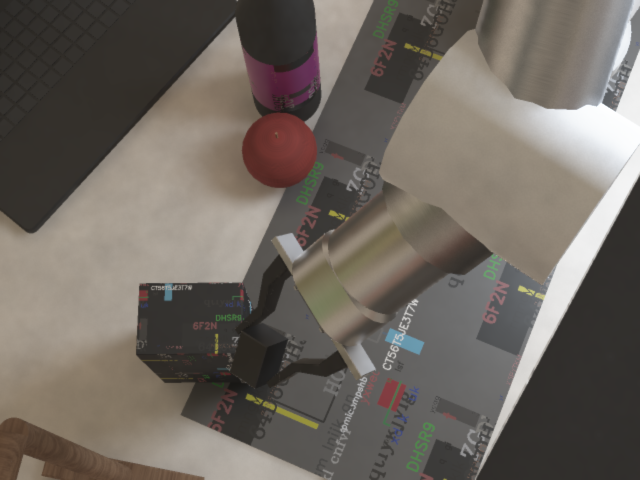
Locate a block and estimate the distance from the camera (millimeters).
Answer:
(258,355), 776 millimeters

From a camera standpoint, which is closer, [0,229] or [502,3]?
[502,3]

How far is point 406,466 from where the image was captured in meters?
1.067

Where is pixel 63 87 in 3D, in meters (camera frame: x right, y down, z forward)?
(-0.285, -0.170, 1.191)

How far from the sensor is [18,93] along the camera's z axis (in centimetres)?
119.0

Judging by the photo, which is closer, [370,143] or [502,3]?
[502,3]

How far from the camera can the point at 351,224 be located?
0.699m

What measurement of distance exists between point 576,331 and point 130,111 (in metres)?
0.976

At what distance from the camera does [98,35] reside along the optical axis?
120.8 centimetres

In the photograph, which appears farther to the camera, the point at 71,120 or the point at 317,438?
the point at 71,120

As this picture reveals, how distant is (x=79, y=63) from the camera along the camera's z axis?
3.935 ft

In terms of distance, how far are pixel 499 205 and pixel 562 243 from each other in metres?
0.041

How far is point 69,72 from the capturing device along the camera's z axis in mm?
1197

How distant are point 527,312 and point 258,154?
322 millimetres

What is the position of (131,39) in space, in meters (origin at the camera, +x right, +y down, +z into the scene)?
(-0.212, -0.226, 1.206)

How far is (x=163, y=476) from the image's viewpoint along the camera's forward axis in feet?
3.486

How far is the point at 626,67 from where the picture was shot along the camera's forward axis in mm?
1186

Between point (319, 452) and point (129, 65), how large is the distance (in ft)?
1.562
